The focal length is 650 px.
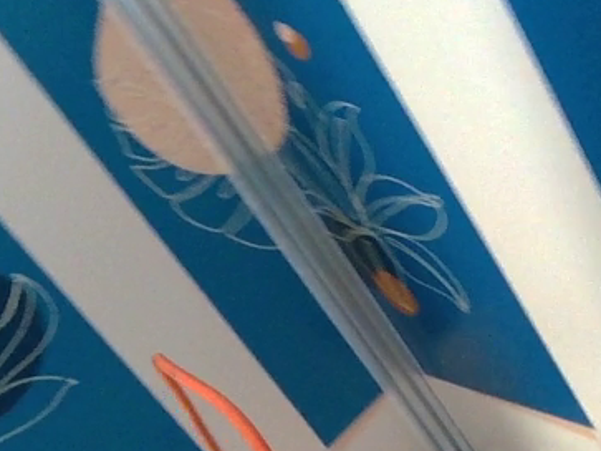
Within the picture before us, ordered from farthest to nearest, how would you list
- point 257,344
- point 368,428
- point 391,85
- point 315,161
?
point 368,428
point 257,344
point 315,161
point 391,85

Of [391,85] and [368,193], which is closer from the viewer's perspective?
[391,85]

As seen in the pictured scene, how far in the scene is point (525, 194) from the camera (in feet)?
1.371

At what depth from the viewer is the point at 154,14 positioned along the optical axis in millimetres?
647

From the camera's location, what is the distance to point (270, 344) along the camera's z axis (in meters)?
0.719

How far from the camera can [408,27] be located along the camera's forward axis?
408 millimetres

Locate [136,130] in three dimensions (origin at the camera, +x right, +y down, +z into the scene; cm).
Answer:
(-16.4, -9.4, 66.7)

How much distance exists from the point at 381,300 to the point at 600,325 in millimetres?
300

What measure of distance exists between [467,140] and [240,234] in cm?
33.3

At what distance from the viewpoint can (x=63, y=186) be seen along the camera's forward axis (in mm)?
638

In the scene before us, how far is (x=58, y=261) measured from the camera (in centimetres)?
63.3

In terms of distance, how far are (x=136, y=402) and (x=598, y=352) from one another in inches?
17.36

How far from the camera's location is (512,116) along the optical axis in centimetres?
38.5

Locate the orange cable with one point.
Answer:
(244,425)

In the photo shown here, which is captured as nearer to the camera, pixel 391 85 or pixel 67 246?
pixel 391 85

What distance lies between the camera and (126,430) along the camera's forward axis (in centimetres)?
65.1

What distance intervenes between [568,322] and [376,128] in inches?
7.99

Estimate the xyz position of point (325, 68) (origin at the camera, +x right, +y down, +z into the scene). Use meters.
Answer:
(0.019, -0.118, 0.509)
